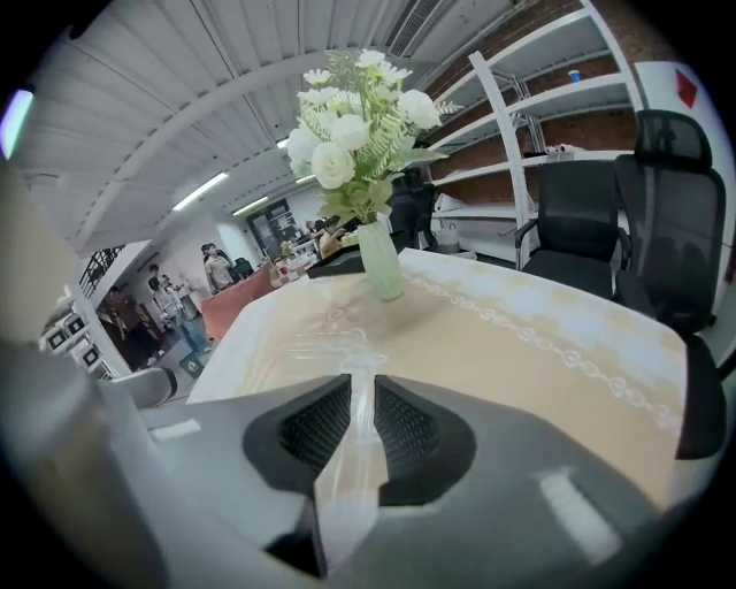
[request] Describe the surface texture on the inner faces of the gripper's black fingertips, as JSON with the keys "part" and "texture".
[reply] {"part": "black gripper fingertips", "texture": "small raised bumps in a grid-like pattern"}
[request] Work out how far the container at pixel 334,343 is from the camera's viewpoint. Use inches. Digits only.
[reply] 9.3
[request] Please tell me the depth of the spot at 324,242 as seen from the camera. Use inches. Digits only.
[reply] 95.8
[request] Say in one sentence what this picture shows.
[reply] A gripper with black fingertips faces a cloth-covered table with a vase of white flowers on it, in a large indoor room.
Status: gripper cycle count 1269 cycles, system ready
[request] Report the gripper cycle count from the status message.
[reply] 1269 cycles
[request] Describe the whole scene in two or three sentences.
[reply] A wide fisheye view shows a gripper in front of a table with a patterned cover and a pale green vase of white flowers and greenery. Black office chairs and white shelving against a brick wall are on the right. Several people are in the background on the left, under a white ceiling with strip lights.
